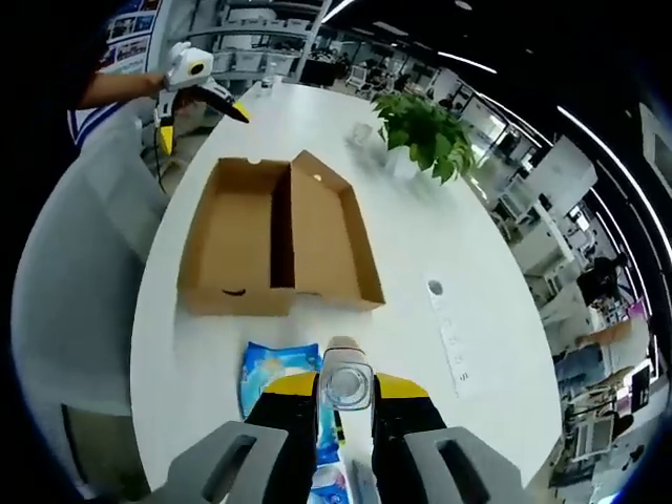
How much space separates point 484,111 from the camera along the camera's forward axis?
3699 millimetres

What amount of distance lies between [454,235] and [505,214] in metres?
2.800

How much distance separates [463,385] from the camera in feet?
1.210

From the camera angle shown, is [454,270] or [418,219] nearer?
[454,270]

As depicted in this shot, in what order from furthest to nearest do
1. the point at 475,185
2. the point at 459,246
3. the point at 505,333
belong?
1. the point at 475,185
2. the point at 459,246
3. the point at 505,333

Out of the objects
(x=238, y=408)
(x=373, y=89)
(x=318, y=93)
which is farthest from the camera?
(x=373, y=89)

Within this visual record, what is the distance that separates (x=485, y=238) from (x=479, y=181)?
12.144 feet

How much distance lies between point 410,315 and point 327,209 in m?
0.266

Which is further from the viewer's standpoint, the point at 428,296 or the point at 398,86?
the point at 398,86

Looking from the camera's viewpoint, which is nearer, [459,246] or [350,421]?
[350,421]

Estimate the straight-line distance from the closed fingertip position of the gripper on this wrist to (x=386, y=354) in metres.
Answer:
0.252

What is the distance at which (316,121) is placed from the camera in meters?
0.787

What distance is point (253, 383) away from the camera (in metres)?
0.237

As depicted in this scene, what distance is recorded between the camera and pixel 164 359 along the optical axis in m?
0.223

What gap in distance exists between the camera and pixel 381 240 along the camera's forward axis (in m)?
0.501

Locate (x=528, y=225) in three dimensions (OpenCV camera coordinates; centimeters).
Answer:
(261.6, -63.8, 234.6)

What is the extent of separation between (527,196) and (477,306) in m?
2.900

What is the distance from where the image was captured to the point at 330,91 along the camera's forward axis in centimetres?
122.8

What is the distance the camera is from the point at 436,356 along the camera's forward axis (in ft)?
1.268

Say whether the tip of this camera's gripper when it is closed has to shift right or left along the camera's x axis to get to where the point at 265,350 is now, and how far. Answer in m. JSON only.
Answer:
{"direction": "left", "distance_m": 0.113}

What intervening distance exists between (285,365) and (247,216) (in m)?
0.295

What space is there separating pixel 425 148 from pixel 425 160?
37 mm

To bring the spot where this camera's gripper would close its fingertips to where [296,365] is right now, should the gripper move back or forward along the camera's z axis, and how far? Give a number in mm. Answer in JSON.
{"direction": "forward", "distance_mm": 139}

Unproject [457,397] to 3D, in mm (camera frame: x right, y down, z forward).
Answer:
(221, 254, 349)

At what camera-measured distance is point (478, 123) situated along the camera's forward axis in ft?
13.127

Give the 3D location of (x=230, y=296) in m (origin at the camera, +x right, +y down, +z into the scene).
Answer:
(-0.140, 0.033, 0.245)

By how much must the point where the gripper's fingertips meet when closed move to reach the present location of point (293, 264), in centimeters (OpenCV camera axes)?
(-7.9, -6.3, 15.8)
